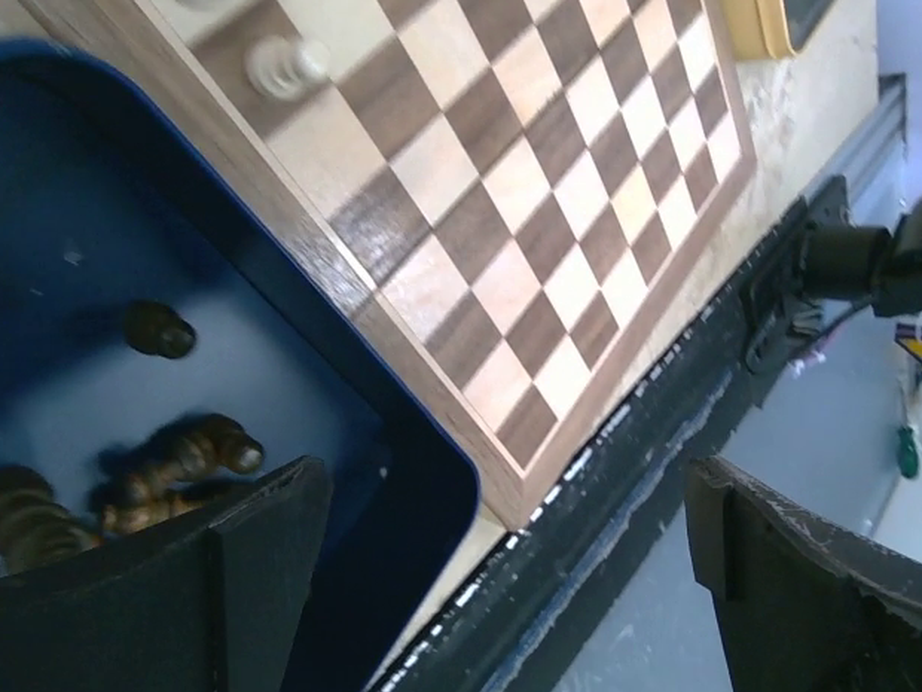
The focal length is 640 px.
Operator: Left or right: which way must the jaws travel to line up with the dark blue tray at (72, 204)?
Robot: left
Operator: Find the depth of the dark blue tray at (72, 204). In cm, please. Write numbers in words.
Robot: seventeen centimetres
